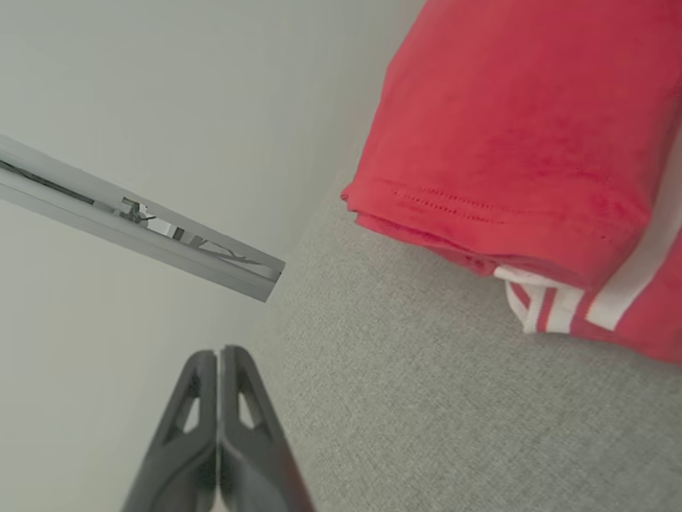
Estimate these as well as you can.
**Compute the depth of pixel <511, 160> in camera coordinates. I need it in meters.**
about 0.191 meters

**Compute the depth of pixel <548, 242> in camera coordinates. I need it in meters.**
about 0.165 meters

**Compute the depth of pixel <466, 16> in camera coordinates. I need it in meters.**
about 0.234 meters

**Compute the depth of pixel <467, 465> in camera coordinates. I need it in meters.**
about 0.210 meters

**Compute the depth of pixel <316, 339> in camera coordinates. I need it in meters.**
about 0.349 meters

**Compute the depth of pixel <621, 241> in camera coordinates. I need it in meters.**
about 0.161 meters

